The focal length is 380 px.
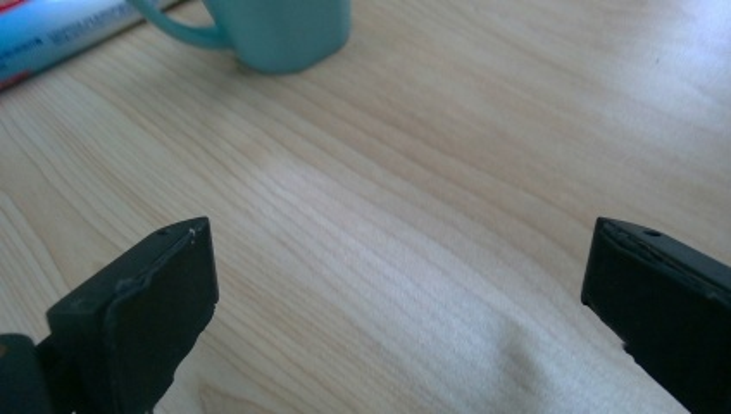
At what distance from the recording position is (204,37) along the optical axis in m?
0.187

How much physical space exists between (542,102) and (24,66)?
0.288 m

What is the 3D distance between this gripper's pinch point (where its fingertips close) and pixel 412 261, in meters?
0.037

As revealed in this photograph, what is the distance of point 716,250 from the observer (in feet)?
0.443

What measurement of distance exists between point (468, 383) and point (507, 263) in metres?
0.046

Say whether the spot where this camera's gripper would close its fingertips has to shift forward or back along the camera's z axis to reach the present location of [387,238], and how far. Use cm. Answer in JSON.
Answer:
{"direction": "forward", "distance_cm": 3.8}

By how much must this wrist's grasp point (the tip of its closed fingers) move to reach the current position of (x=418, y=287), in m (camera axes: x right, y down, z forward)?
(0.011, 0.023, 0.027)

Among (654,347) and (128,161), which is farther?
(128,161)

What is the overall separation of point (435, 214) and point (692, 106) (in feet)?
0.428

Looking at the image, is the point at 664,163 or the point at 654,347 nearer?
the point at 654,347

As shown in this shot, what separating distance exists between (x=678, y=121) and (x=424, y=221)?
4.87 inches

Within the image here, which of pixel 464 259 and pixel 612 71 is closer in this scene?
pixel 464 259

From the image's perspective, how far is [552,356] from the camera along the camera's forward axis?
12.3 centimetres

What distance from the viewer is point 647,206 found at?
0.146 meters

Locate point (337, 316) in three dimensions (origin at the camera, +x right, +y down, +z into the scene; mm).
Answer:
(-10, 40, 137)

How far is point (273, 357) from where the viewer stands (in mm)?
132

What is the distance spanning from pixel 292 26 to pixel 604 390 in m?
0.194

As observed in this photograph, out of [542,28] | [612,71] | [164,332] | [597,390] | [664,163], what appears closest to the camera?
[164,332]

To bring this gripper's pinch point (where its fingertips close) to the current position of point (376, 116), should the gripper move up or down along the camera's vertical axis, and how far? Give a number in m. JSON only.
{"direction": "up", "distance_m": 0.051}

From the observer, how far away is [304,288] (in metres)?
0.143

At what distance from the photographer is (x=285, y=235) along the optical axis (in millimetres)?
156

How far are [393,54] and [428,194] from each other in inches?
3.64

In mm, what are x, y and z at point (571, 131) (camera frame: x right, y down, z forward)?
(93, -34, 168)

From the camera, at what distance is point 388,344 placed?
0.130m

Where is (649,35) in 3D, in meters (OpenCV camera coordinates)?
(0.149, -0.089, 0.195)

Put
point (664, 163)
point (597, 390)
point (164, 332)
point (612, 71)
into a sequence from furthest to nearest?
point (612, 71) → point (664, 163) → point (597, 390) → point (164, 332)

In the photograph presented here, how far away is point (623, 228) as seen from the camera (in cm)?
7.5
